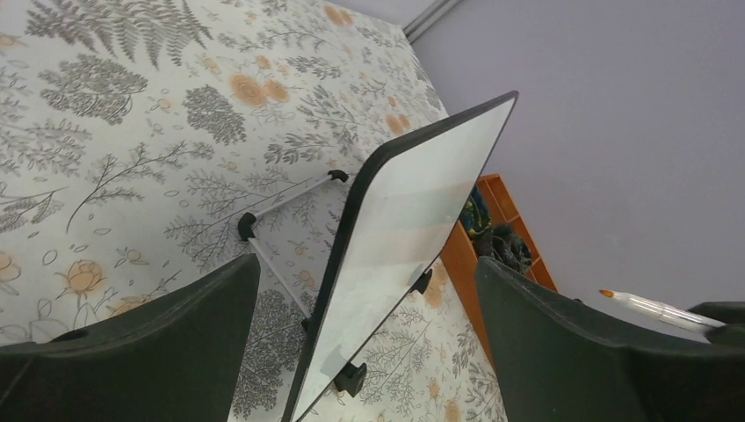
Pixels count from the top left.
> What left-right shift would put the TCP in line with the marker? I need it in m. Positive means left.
-0.165
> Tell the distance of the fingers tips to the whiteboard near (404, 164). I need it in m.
0.049
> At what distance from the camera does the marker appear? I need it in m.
0.201
